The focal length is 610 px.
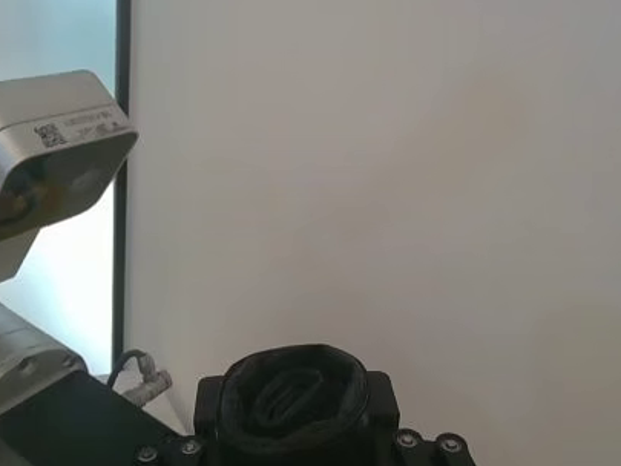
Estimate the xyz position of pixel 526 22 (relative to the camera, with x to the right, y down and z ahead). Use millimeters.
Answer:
(113, -110, 333)

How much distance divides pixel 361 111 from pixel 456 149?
0.309 feet

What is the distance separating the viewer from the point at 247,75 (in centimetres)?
56.9

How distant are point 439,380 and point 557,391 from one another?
0.081 m

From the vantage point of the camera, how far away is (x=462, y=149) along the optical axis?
0.368m

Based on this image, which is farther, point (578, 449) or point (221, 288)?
point (221, 288)

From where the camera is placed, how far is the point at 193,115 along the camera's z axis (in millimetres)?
667

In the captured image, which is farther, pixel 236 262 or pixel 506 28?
pixel 236 262

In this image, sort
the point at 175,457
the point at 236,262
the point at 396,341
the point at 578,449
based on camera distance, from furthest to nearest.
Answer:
the point at 236,262
the point at 396,341
the point at 578,449
the point at 175,457

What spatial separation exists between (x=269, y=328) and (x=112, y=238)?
1.441ft

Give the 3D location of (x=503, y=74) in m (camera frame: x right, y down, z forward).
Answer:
(0.105, -0.086, 0.345)

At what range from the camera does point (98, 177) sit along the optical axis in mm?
179

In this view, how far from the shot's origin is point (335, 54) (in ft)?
1.525

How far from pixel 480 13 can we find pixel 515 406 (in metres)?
0.223

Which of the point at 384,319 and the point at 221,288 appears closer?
the point at 384,319

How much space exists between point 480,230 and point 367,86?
5.52 inches

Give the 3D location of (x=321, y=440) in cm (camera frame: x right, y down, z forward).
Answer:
(0.2, 4.9, 13.8)

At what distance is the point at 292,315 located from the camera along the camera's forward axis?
0.525 m

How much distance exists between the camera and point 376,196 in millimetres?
429

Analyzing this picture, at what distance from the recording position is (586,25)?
30.7 cm

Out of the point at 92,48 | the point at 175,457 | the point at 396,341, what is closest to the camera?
the point at 175,457

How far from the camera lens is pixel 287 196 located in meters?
0.521

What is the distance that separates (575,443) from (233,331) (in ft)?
1.237
